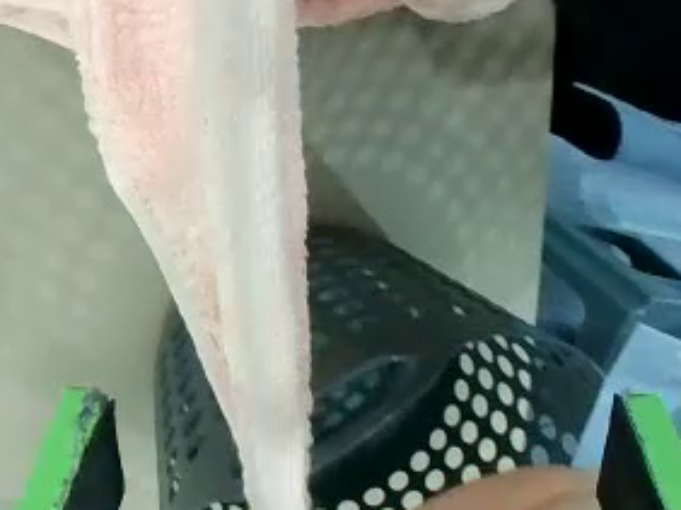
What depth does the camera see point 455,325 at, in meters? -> 0.371 m
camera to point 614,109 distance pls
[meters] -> 0.542 m
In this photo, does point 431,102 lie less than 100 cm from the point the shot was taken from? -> yes
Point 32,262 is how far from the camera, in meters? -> 0.494 m
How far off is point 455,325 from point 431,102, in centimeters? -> 21.1 cm
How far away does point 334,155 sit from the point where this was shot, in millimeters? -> 532 mm
